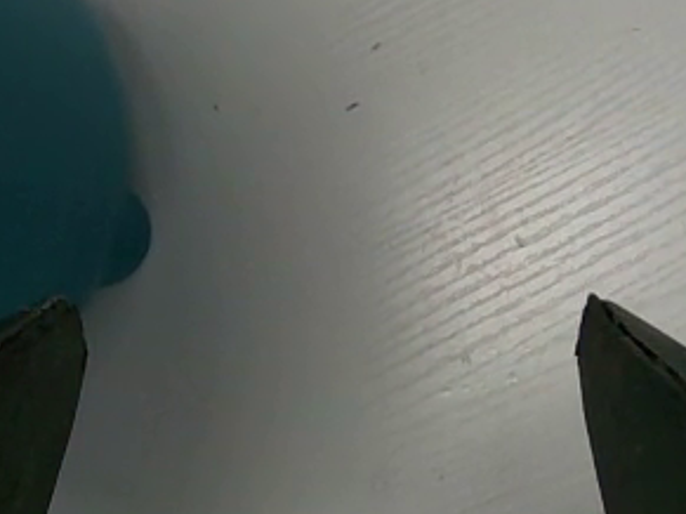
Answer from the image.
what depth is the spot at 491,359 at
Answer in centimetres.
I'd say 28.5 cm.

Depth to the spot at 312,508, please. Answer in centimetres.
Its depth is about 29.8 cm.

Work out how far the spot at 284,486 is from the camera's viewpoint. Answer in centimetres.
Approximately 30.2 cm.

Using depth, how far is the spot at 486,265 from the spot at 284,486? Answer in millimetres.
About 97 mm.

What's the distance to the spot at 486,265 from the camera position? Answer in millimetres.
Maybe 289 mm.

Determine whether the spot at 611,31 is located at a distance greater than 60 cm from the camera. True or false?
false

